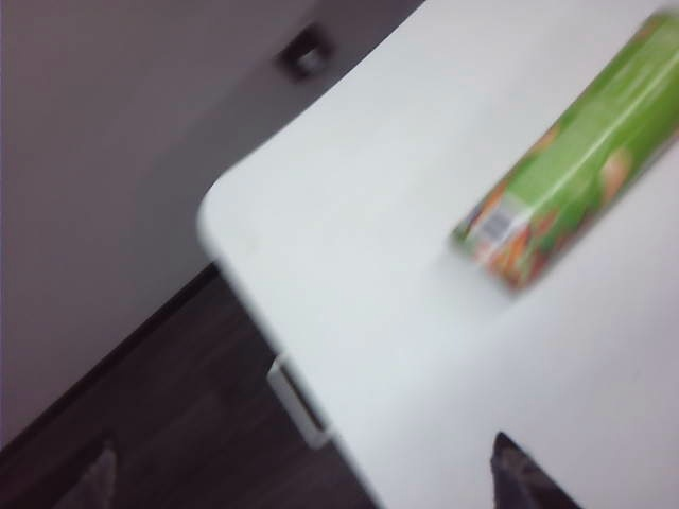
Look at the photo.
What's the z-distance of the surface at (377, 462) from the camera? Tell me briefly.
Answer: 37.4 cm.
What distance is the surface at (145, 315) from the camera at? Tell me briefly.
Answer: The depth is 124.9 cm.
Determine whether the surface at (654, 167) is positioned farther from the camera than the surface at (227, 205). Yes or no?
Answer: no
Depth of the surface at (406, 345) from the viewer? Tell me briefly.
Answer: It's roughly 38.3 cm from the lens.
